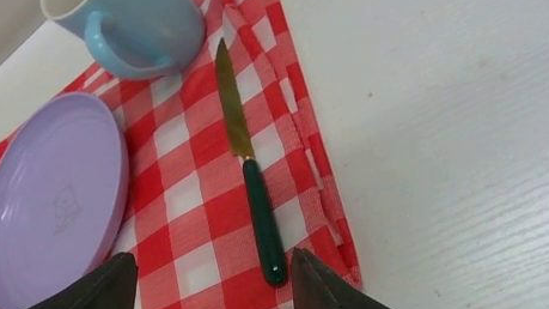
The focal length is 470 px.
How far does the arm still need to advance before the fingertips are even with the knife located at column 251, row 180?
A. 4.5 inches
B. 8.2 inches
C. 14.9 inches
A.
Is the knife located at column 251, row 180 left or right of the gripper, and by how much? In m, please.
0.019 metres to the right.
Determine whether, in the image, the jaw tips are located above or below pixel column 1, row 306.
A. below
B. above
B.
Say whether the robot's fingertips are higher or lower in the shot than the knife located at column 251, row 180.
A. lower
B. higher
A.
